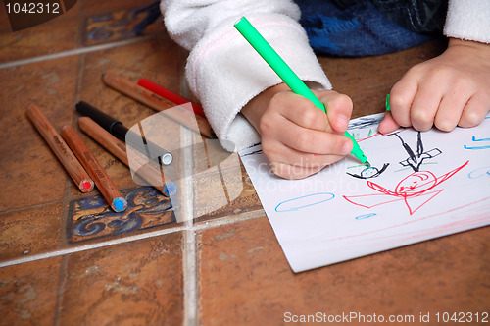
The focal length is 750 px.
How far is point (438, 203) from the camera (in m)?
0.51
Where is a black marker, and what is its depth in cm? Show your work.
Pixel: (122, 131)
Edge pixels: (76, 104), (172, 160)
Span in the image = sqrt((172 - 76)**2 + (160 - 104)**2) = 111 px
Physical span ~ 9.5 cm
Depth = focal length * physical span / span in the image = 750 * 9.5 / 111 = 64.2 cm
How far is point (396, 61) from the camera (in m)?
0.68
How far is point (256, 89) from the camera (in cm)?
58.6
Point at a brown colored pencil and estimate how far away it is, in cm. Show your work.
Pixel: (158, 103)
Edge pixels: (102, 75), (215, 136)
Span in the image = sqrt((215 - 102)**2 + (136 - 75)**2) = 128 px
Physical span ~ 11.5 cm
Depth = focal length * physical span / span in the image = 750 * 11.5 / 128 = 67.4 cm
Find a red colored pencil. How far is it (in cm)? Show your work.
Pixel: (60, 149)
Edge pixels: (29, 104), (90, 190)
Span in the image = sqrt((90 - 29)**2 + (190 - 104)**2) = 105 px
Physical span ~ 8.8 cm
Depth = focal length * physical span / span in the image = 750 * 8.8 / 105 = 62.9 cm
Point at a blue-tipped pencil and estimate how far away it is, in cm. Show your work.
Pixel: (94, 169)
Edge pixels: (64, 126), (122, 210)
Span in the image = sqrt((122 - 64)**2 + (210 - 126)**2) = 102 px
Physical span ~ 8.1 cm
Depth = focal length * physical span / span in the image = 750 * 8.1 / 102 = 59.6 cm
